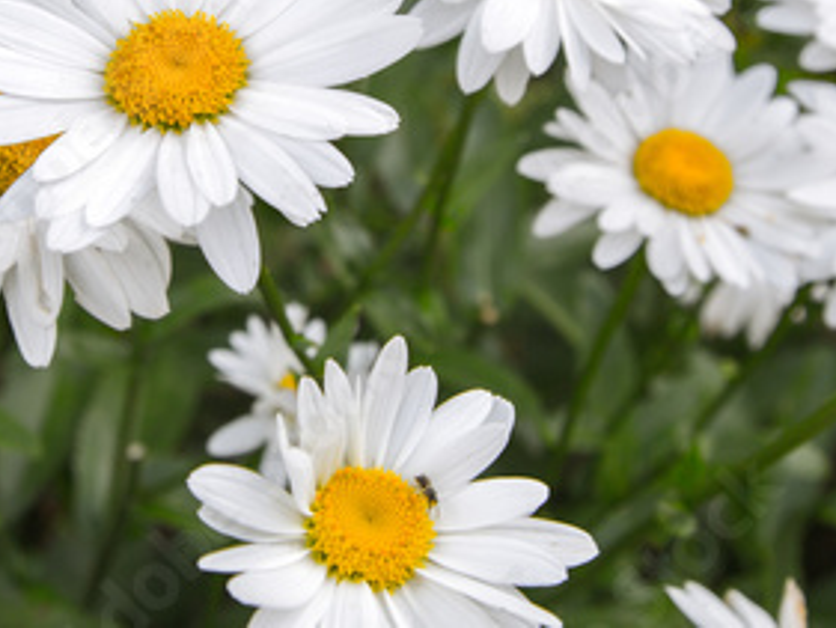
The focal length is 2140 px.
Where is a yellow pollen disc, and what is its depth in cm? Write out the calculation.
Position in the image: (177, 69)
Opposite edges: (105, 90), (245, 55)
Size in pixels = sqrt((245 - 105)**2 + (90 - 55)**2) = 144 px
Real size ~ 2.2 cm
Depth = focal length * real size / size in pixels = 2140 * 2.2 / 144 = 32.7 cm
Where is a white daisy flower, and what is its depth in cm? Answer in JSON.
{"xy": [182, 63], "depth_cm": 32.3}
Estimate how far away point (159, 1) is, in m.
0.334
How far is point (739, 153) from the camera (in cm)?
42.0
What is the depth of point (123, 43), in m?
0.329
